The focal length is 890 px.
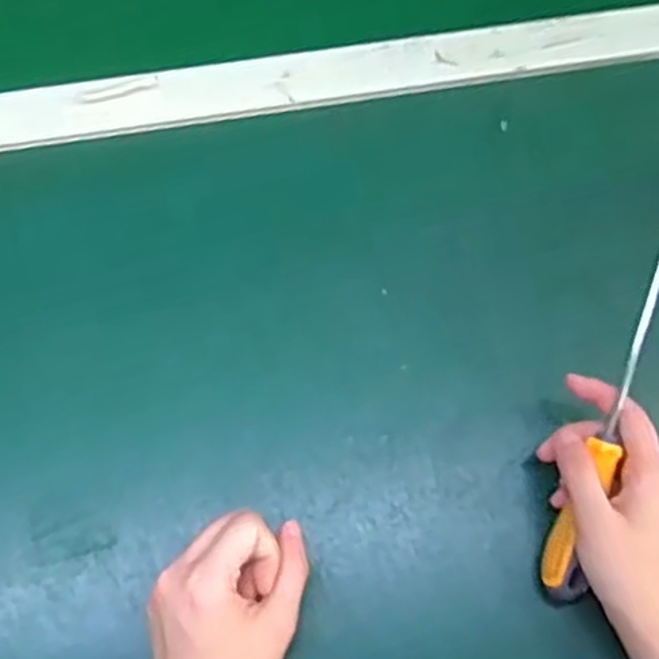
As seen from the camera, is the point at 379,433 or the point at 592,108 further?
the point at 592,108

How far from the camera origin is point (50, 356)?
55.5 centimetres

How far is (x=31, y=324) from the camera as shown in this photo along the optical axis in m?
0.56

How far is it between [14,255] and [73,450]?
12.8 cm

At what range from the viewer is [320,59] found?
0.64m

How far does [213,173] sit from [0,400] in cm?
19.1

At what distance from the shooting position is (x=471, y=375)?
567mm

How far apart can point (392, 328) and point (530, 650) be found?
0.691 feet

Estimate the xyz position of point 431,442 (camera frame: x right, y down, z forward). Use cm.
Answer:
(6.3, 7.0, 54.6)

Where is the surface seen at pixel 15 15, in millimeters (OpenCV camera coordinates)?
(-381, -381, 1103)

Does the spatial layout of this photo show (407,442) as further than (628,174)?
No

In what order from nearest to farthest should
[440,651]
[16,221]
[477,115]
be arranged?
1. [440,651]
2. [16,221]
3. [477,115]

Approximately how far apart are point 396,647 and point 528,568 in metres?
0.09

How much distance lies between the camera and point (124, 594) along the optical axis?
20.10 inches

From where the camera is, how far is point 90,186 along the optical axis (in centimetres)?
57.0

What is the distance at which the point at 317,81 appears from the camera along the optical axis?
0.63 metres

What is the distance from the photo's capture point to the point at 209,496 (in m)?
0.53

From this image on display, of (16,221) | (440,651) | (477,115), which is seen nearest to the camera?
(440,651)

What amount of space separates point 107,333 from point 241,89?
0.19 metres

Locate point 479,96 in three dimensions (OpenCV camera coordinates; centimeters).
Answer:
(10.6, -16.5, 62.7)

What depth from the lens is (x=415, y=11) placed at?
3.893 ft

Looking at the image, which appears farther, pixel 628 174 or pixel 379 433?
pixel 628 174

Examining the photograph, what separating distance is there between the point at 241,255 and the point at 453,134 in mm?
173
